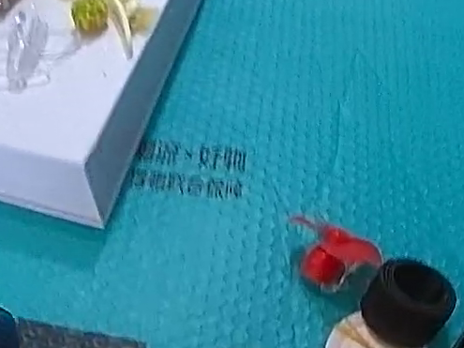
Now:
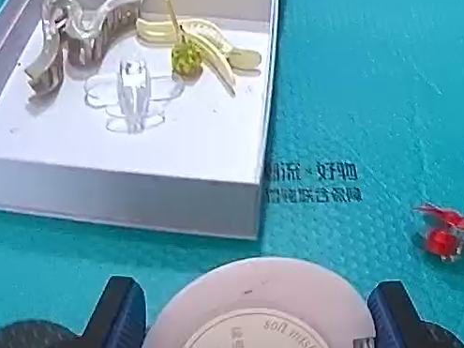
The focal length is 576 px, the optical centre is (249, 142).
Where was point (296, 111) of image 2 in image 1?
[197, 83]
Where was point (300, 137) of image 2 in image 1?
[191, 113]
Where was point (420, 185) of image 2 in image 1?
[323, 188]
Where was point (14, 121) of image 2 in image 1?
out of view
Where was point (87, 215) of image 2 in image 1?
out of view
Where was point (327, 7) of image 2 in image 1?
out of view
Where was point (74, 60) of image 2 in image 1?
out of view
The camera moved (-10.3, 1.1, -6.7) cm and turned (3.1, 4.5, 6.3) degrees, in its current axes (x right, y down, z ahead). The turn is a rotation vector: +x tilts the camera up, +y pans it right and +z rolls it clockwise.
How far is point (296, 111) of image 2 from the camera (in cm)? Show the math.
Same point in image 1: (197, 83)
Lens distortion: small
Without the rotation = (197, 83) rotated by (-3.1, -4.5, -6.3) degrees = (147, 122)
Disparity in x = 147 - 296 = -149 px
Pixels from centre = 147 - 249 = -102 px
Depth = (focal length * move right - pixels from centre * move ahead) / disparity = (576 * (-10.3) - (-102) * (-6.7)) / (-149) = (-5932.8 - 683.4) / (-149) = -6616.2 / (-149) = 44.4 cm
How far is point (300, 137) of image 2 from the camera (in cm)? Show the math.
Same point in image 1: (191, 113)
Lens distortion: small
Without the rotation = (191, 113) rotated by (-3.1, -4.5, -6.3) degrees = (144, 153)
Disparity in x = 144 - 300 = -156 px
Pixels from centre = 144 - 249 = -105 px
Depth = (focal length * move right - pixels from centre * move ahead) / disparity = (576 * (-10.3) - (-105) * (-6.7)) / (-156) = (-5932.8 - 703.5) / (-156) = -6636.3 / (-156) = 42.5 cm
